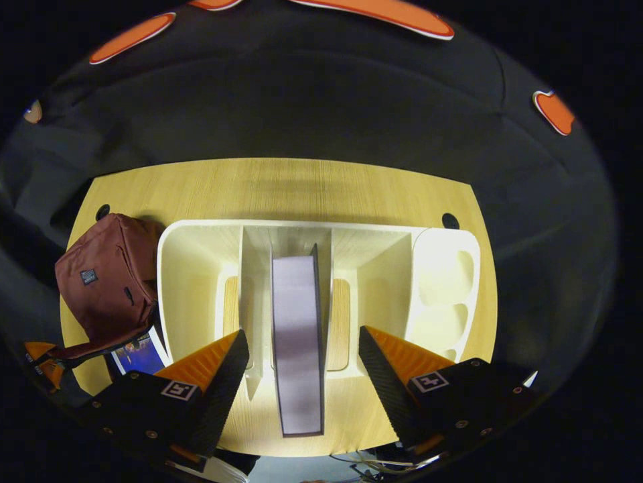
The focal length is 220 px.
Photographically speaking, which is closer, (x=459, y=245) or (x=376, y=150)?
(x=459, y=245)

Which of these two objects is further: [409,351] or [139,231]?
[139,231]

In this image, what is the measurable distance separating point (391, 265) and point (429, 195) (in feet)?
1.05

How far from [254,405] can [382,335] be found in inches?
12.18

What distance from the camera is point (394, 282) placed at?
0.760 feet

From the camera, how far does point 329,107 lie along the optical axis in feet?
0.78

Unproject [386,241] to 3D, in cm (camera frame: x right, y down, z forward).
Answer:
(7.1, -0.1, 22.6)

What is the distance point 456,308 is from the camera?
8.03 inches

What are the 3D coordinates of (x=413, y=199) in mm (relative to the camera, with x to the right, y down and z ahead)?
(210, -106, 447)

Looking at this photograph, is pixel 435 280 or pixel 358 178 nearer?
pixel 435 280

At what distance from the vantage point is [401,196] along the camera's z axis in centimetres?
44.4

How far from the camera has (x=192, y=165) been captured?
0.39 meters

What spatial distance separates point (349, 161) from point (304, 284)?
38.7 cm

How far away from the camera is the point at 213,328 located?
0.29 metres

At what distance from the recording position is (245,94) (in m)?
0.20

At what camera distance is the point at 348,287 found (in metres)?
0.34

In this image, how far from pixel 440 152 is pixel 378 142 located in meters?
0.13
